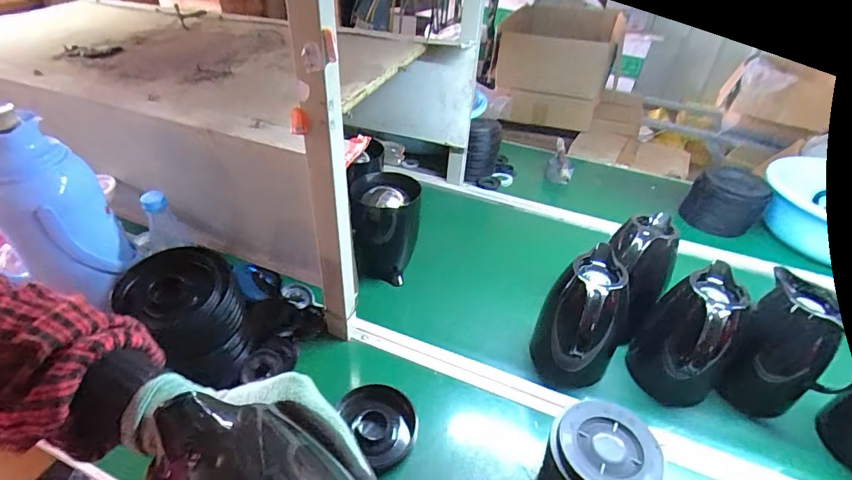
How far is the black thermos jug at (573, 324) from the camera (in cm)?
67.3
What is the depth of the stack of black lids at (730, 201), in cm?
105.0
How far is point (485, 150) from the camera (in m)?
1.054
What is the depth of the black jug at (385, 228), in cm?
84.8
